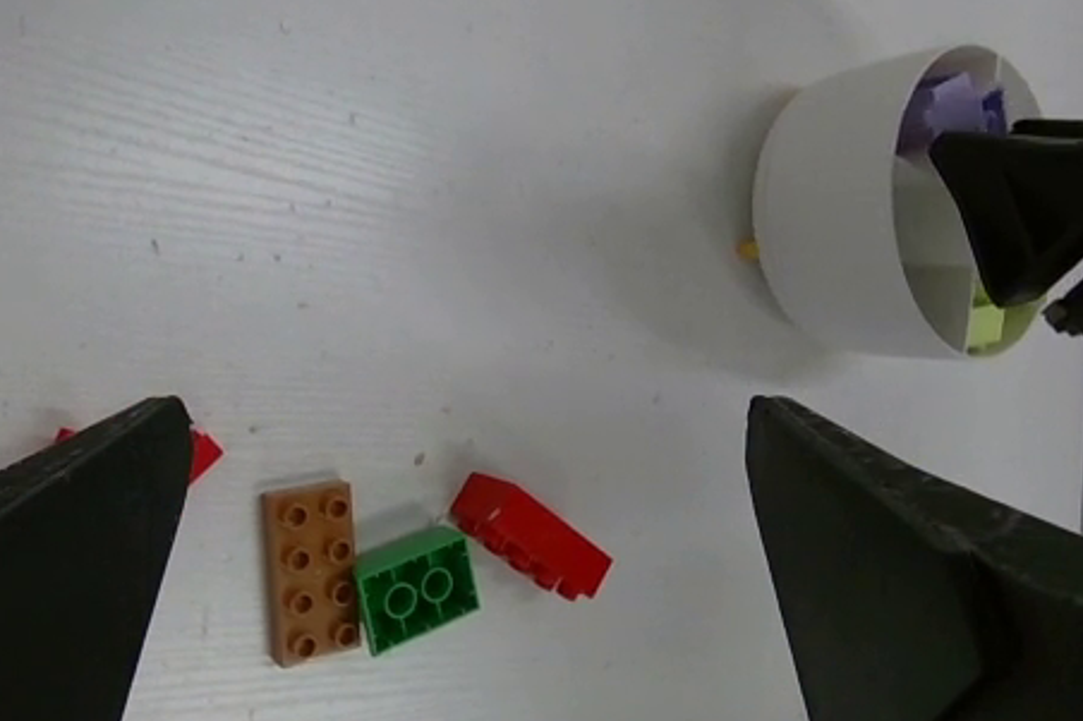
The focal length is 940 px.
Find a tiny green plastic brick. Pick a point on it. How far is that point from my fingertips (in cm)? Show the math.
Where the fingertips would meet: pixel (461, 417), depth ≈ 14.9 cm
Tiny green plastic brick: pixel (413, 583), depth ≈ 35.6 cm
Ahead = object depth - fingertip depth = 35.6 - 14.9 = 20.7 cm
Right of the fingertips ≈ -2.6 cm
Down from the fingertips ≈ 8.6 cm
Straight-line distance = √(ahead² + right² + down²) = √(20.7² + (-2.6)² + 8.6²) = 22.6 cm
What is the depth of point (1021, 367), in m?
0.638
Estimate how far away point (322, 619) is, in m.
0.345
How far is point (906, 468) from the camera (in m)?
0.108
